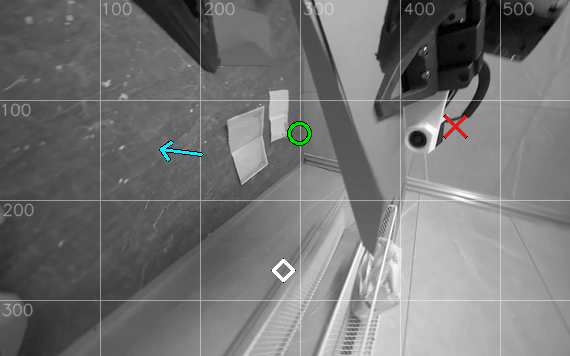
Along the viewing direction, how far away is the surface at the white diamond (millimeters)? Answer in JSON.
{"value_mm": 478}
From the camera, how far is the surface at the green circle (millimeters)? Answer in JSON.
{"value_mm": 823}
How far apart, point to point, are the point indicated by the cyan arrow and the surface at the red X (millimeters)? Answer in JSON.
{"value_mm": 807}
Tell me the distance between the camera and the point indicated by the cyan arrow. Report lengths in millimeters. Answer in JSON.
{"value_mm": 379}
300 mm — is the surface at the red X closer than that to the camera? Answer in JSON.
{"value": false}
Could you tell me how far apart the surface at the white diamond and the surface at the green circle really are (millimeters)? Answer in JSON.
{"value_mm": 514}
